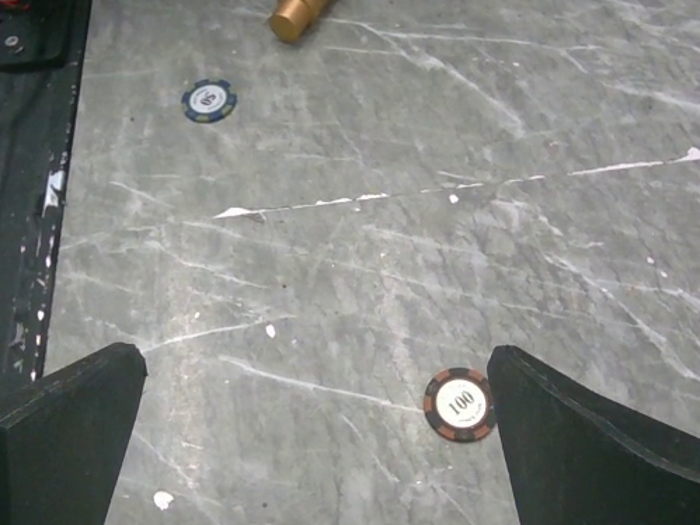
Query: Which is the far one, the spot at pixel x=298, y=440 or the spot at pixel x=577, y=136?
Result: spot at pixel x=577, y=136
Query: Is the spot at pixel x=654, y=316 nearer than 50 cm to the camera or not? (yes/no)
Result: Yes.
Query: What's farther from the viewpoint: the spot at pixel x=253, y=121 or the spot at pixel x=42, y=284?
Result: spot at pixel x=253, y=121
